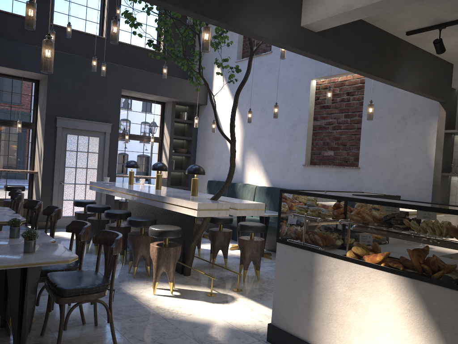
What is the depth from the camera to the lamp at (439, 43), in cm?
390.1
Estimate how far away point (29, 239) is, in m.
2.77
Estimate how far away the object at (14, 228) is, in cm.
328.4
